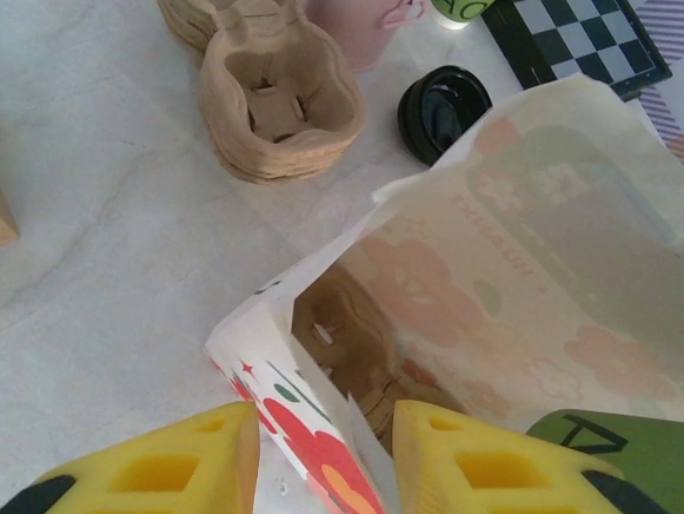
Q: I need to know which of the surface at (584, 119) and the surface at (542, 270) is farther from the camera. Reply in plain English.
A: The surface at (542, 270), I'd say.
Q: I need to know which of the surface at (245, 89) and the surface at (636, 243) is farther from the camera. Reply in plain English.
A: The surface at (245, 89), I'd say.
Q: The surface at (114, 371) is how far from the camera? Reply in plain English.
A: Its depth is about 309mm.
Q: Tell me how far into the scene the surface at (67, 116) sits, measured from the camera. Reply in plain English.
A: 339mm from the camera.
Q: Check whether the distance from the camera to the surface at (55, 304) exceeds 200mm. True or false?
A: true
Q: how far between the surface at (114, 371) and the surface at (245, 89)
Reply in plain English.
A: roughly 223mm
